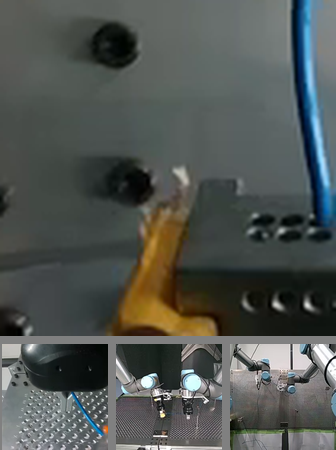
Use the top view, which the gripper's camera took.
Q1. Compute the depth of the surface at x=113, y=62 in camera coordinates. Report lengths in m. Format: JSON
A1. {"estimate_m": 0.207}

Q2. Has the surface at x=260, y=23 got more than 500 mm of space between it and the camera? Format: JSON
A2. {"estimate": false}

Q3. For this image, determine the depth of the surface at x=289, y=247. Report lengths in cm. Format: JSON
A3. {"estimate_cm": 11.7}

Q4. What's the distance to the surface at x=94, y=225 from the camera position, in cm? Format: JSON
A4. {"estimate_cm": 21.8}

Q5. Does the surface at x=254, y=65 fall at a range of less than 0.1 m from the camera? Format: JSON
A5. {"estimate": false}

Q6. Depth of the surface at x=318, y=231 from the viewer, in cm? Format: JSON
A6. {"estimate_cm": 12.0}

